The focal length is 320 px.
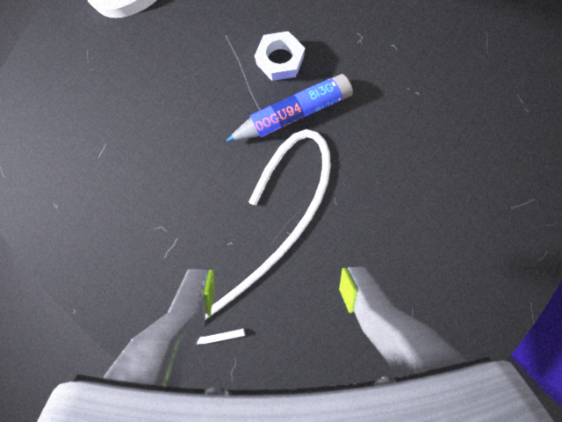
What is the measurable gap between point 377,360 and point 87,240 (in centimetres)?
27.0

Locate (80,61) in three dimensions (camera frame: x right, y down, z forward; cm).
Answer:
(-18.5, -14.1, 23.5)

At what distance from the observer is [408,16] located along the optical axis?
0.225m

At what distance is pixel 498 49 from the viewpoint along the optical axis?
8.81 inches

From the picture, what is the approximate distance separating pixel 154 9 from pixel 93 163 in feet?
0.488

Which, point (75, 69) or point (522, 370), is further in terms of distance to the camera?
point (522, 370)

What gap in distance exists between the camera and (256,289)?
242 mm

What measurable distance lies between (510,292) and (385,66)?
0.744 feet

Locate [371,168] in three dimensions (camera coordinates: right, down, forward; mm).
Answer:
(68, -32, 234)

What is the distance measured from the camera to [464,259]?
9.27 inches

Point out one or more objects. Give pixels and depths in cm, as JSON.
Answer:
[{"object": "marker", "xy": [294, 108], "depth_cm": 21.6}, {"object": "nut", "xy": [279, 44], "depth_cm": 22.2}]

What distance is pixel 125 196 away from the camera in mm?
241

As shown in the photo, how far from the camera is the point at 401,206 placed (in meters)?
0.235

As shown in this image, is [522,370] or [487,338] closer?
[487,338]

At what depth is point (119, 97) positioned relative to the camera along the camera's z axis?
236 mm

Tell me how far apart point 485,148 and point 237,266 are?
227 millimetres

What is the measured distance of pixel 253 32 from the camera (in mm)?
230

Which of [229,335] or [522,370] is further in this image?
[522,370]
